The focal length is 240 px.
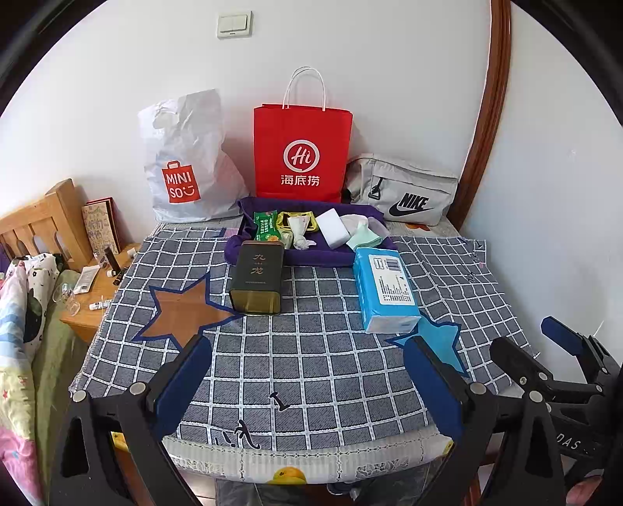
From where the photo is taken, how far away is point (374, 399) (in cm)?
29.9

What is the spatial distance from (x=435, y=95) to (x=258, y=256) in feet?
2.30

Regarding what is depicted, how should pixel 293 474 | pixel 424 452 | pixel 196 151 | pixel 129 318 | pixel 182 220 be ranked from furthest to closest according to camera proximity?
pixel 182 220, pixel 196 151, pixel 129 318, pixel 424 452, pixel 293 474

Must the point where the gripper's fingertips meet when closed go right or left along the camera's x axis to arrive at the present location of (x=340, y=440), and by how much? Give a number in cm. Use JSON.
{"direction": "right", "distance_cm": 4.3}

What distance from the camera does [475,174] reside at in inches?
25.50

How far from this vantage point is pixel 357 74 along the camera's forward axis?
47.3 centimetres

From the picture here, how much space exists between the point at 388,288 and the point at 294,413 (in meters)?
0.24

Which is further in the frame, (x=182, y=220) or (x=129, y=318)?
(x=182, y=220)

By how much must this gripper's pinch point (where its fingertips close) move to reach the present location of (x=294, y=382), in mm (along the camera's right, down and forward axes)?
(-18, 122, 180)

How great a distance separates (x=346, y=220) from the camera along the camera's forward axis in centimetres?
53.7

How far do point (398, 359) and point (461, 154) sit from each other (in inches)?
29.27

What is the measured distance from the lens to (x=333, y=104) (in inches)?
21.03

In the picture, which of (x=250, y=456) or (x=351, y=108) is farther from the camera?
(x=351, y=108)

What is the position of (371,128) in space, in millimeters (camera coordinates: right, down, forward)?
(184, -411, 589)

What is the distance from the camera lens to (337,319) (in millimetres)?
397

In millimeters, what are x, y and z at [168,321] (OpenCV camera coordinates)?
(-237, 86, 352)

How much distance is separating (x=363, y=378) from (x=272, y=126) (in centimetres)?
53.2

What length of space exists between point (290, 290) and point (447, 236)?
1.724 ft

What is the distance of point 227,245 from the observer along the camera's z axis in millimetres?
446

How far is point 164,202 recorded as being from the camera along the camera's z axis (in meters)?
0.49

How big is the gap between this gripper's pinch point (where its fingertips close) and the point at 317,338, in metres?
0.25

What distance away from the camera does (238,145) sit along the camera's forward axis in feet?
1.92

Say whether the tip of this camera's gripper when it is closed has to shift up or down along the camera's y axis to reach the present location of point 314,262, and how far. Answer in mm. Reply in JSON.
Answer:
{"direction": "up", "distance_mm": 50}

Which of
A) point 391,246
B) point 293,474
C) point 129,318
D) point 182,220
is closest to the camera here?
point 293,474

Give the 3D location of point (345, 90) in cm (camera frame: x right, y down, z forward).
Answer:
(10.2, -48.5, 50.7)

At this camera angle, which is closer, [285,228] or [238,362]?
[238,362]

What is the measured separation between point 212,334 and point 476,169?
922 mm
